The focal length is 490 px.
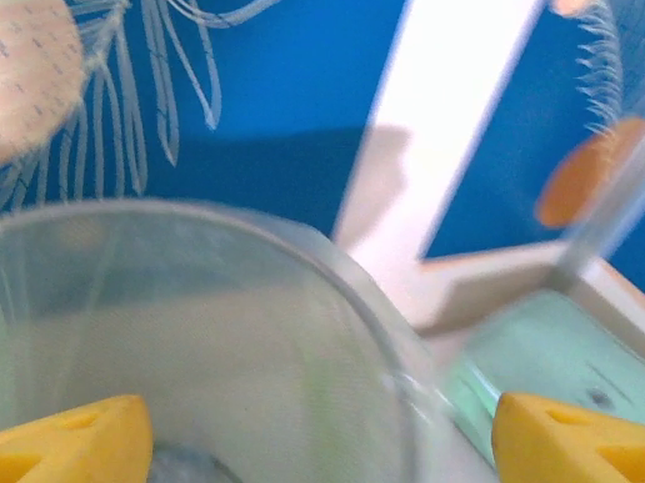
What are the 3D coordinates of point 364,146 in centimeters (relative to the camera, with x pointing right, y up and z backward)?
(3.6, 8.2, -42.3)

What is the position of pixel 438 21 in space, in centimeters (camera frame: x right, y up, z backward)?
(8.7, 16.6, -37.0)

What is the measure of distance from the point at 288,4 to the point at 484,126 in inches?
9.32

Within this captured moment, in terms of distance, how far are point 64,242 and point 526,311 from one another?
526 millimetres

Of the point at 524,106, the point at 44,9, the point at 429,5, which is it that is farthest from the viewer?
the point at 524,106

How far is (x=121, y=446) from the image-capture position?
0.082m

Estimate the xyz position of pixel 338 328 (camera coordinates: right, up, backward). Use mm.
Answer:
(9, -50, -280)

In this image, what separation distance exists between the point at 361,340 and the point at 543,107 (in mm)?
347

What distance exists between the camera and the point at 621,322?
666 millimetres

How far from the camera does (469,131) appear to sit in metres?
0.465

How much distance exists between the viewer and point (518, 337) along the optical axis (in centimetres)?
57.4

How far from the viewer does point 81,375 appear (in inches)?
14.10

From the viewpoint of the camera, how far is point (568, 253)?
2.301 feet

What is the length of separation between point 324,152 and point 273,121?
58 mm

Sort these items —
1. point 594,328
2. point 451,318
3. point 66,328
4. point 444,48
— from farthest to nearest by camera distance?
point 451,318 → point 594,328 → point 444,48 → point 66,328

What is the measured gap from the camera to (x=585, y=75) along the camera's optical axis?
1.567ft

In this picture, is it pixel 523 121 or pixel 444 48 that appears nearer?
pixel 444 48

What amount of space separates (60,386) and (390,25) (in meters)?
0.354

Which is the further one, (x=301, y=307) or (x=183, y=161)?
(x=183, y=161)

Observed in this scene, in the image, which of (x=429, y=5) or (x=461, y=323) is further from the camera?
(x=461, y=323)

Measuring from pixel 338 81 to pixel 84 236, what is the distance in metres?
0.209

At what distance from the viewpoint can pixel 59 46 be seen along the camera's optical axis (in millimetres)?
277

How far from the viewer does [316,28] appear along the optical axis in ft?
1.097
